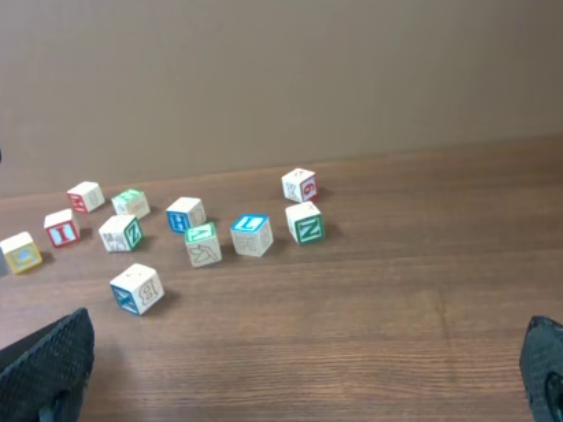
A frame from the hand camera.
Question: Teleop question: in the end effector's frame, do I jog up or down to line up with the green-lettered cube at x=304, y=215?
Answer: down

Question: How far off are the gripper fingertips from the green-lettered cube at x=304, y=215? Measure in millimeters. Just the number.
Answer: 356

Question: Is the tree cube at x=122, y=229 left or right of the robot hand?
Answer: left

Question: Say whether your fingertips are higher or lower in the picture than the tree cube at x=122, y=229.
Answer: Lower

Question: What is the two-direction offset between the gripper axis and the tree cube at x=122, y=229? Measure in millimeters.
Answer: left 204, down 183

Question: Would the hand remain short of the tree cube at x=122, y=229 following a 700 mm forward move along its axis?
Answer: Nope

